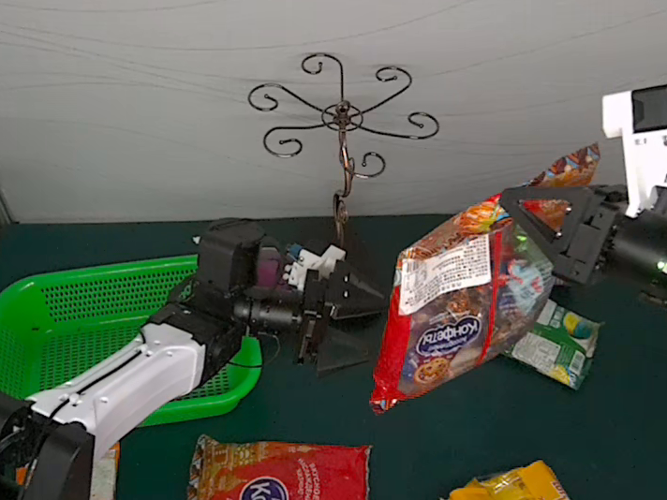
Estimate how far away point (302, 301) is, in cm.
75.8
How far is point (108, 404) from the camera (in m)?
0.535
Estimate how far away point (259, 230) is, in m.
0.723
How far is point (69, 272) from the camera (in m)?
1.018
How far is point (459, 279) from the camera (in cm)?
61.7
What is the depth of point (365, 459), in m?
0.917
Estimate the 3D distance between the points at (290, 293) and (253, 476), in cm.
26.4
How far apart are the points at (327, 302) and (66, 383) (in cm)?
26.9
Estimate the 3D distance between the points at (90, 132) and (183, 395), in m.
0.647
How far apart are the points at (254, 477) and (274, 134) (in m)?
0.440
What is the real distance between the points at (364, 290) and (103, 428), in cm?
32.5
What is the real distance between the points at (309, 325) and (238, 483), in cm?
27.1
